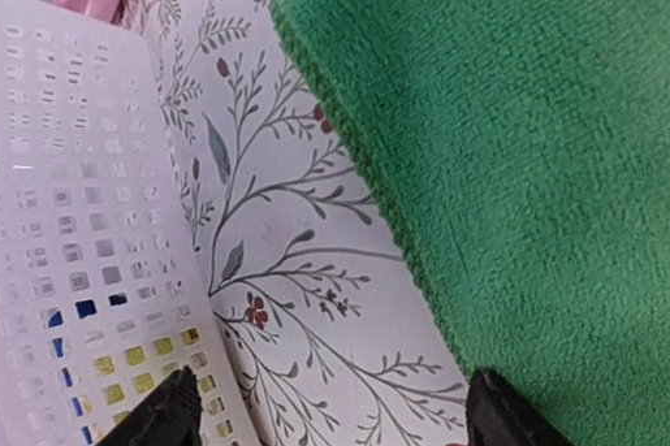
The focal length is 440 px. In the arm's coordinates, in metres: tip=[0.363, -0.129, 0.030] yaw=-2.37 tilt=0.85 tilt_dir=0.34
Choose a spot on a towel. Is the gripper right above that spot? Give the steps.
Towel: at (521, 40)
Going straight down, the gripper lands at: (408, 352)
Error right in the image ≈ 0.030 m
Error up in the image ≈ 0.078 m
Image right, in the arm's axes = (cos(yaw), sin(yaw)) = (cos(-2.37), sin(-2.37)) = (-0.717, -0.697)
Image up, in the arm's axes = (-sin(yaw), cos(yaw)) = (0.697, -0.717)
Move = error right × image right + error up × image up = 0.030 × (-0.717, -0.697) + 0.078 × (0.697, -0.717) = (0.033, -0.077) m
Goal = tip + move = (0.363, -0.129) + (0.033, -0.077) = (0.396, -0.206) m
Distance to move = √(0.033² + (-0.077)²) = 0.084 m
Lined up (within 0.02 m)? 0.084 ≥ 0.02, so no
